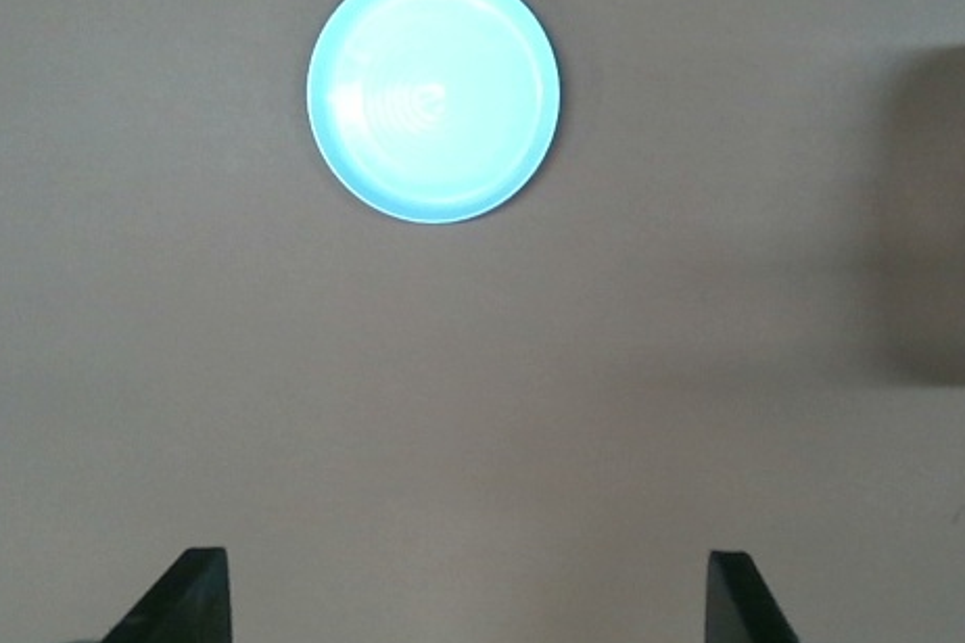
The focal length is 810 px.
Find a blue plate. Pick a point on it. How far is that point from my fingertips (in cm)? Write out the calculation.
Where the fingertips would meet: pixel (467, 596), depth ≈ 16.4 cm
Blue plate: pixel (435, 72), depth ≈ 60.2 cm
Forward = object depth − fingertip depth = 60.2 − 16.4 = 43.8 cm
Right of the fingertips ≈ -5.1 cm
Down from the fingertips ≈ -22.5 cm
Total distance = √(forward² + right² + down²) = √(43.8² + (-5.1)² + (-22.5)²) = 49.5 cm
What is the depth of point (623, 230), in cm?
62.2
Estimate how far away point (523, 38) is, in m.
0.590
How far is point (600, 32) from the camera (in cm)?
60.0
